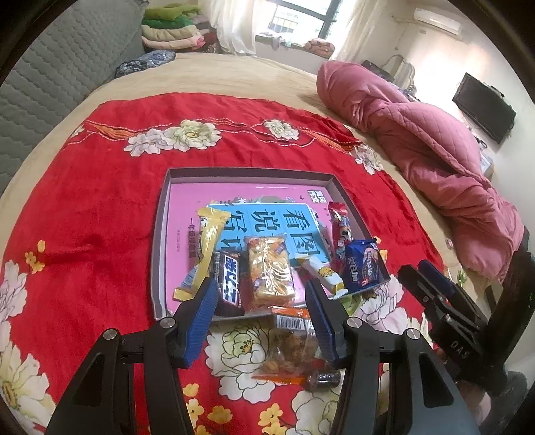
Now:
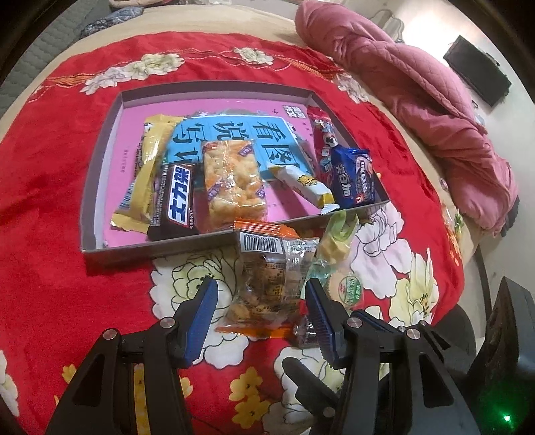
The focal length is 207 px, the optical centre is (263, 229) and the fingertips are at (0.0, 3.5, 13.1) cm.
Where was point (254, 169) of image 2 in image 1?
[286, 264]
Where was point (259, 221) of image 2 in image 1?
[289, 306]
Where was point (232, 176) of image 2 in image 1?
[270, 270]
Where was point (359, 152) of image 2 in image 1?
[367, 242]
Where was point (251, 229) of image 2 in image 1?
[284, 312]
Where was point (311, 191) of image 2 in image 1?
[327, 282]
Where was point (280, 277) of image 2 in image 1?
[302, 345]
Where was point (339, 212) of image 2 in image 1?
[347, 296]
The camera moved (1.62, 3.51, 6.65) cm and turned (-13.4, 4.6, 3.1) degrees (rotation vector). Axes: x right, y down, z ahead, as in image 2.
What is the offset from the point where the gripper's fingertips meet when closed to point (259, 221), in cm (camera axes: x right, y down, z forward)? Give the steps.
Same point in image 1: (289, 306)
Lens distortion: too large to triangulate
Depth: about 15.0 cm
Right of the camera = (x - centre x) * depth / focal length = (259 - 263) * 15.0 / 207 = -0.3 cm
Down from the camera = (y - centre y) * depth / focal length = (221 - 229) * 15.0 / 207 = -0.6 cm
From the fingertips = (right, down, depth) - fingertips = (-0.3, -0.6, 15.0) - (0.0, 3.5, 13.1) = (-0.3, -4.1, 1.9) cm
Between the fingers? no
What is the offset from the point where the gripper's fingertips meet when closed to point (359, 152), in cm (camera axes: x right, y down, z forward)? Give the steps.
Same point in image 1: (367, 242)
Lens distortion: too large to triangulate
Depth: about 20.0 cm
Right of the camera: about 10.6 cm
Down from the camera: about -8.5 cm
From the fingertips = (right, down, depth) - fingertips = (10.6, -8.5, 20.0) - (0.0, 3.5, 13.1) = (10.6, -12.0, 6.9) cm
Between the fingers? no
